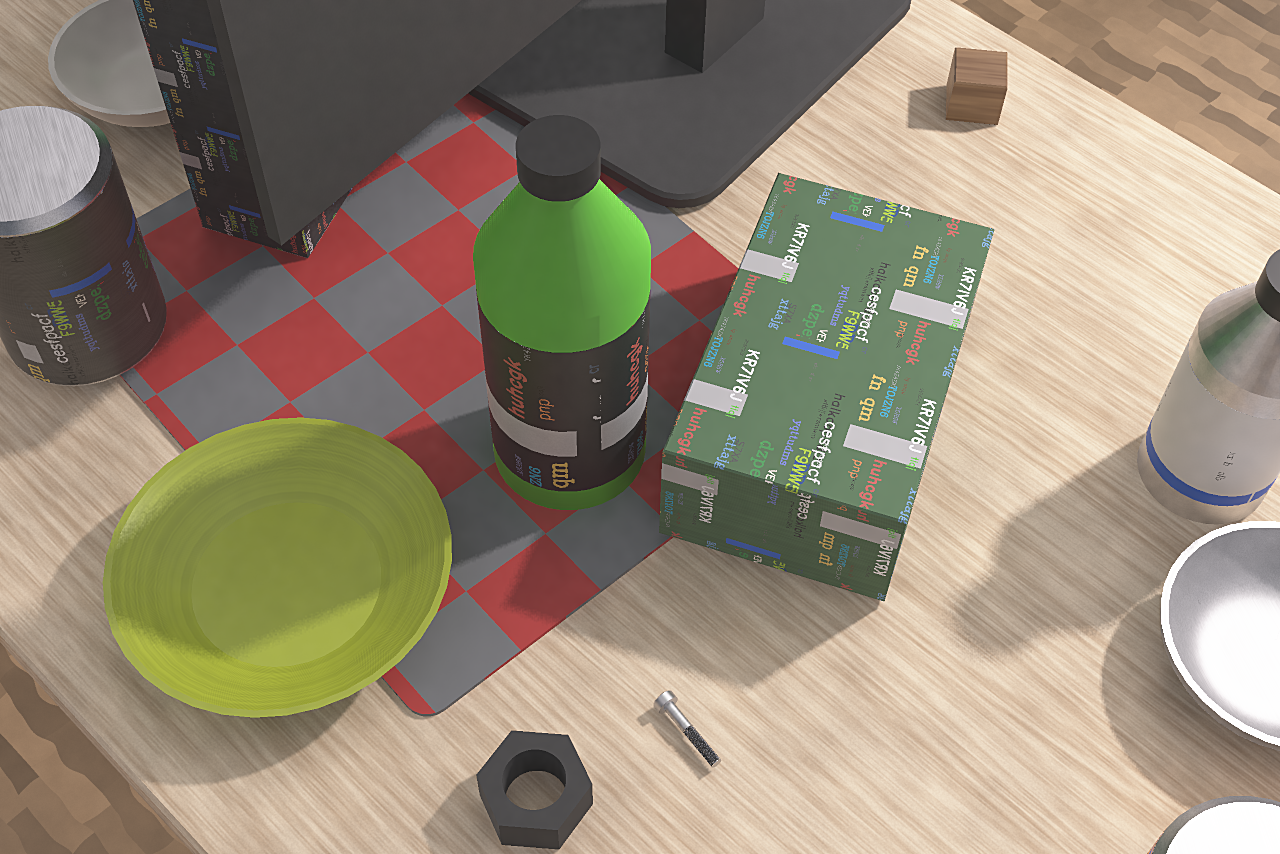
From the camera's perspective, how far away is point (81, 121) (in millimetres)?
686

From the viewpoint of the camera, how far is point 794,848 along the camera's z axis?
624 mm

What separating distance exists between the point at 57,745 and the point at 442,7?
964 millimetres

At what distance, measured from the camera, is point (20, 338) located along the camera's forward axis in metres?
0.713

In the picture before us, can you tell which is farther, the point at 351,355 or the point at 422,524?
the point at 351,355

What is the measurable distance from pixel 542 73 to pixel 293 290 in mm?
181

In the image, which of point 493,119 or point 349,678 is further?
point 493,119

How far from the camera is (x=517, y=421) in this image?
0.663 m

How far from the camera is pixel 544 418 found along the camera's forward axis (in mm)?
652

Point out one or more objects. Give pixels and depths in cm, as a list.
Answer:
- bottle [564, 323]: 60.1 cm
- can [71, 253]: 67.3 cm

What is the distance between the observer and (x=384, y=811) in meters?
0.630

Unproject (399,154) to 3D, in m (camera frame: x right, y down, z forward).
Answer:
(-0.123, -0.139, 0.829)

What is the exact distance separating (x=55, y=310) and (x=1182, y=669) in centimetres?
48.8

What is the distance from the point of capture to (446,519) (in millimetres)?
676

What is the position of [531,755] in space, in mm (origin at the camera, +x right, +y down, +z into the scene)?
(-42, 127, 628)

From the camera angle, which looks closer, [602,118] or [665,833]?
[665,833]

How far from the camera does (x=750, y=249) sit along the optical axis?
2.331 ft

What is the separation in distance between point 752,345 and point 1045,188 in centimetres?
23.1
